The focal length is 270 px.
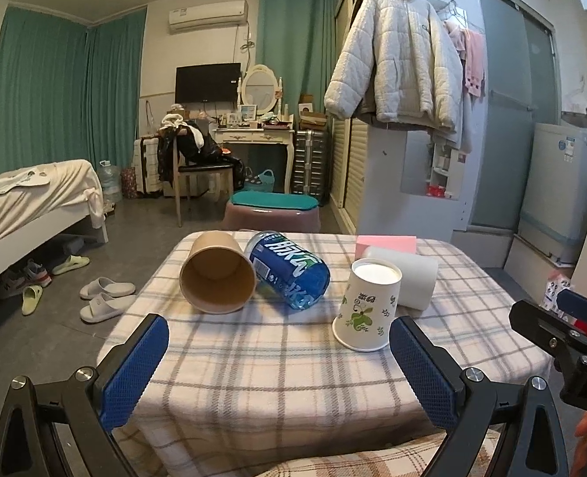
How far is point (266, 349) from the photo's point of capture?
0.26 m

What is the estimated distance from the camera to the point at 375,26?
890 millimetres

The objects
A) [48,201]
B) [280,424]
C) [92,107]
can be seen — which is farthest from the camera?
[92,107]

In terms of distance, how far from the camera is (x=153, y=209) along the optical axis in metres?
2.26

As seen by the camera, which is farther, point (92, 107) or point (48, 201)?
point (92, 107)

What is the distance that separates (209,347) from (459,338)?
0.30 m

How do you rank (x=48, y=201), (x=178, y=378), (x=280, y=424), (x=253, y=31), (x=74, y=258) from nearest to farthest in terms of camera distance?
(x=280, y=424)
(x=178, y=378)
(x=48, y=201)
(x=74, y=258)
(x=253, y=31)

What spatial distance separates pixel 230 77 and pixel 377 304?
2890 millimetres

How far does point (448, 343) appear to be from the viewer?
0.880 ft

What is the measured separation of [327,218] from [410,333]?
7.294 ft

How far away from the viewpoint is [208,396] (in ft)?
0.65

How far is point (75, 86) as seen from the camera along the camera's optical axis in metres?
2.19

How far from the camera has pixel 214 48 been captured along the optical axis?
2326 mm

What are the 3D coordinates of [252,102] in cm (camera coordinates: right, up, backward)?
(-41.1, 140.0, -250.7)

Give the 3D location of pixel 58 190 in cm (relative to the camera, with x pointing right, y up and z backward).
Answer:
(-126.7, 26.8, -103.4)

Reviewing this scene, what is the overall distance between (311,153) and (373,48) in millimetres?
1453

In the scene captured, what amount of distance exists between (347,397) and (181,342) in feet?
0.58

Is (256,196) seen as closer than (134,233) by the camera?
Yes

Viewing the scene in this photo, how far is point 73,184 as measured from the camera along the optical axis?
1.15 m

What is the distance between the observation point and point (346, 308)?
27.1 cm

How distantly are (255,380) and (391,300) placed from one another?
5.94 inches

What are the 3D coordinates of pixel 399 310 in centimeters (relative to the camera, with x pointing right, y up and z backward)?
(14.1, -9.5, -33.2)

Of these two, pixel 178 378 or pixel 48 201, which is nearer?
pixel 178 378
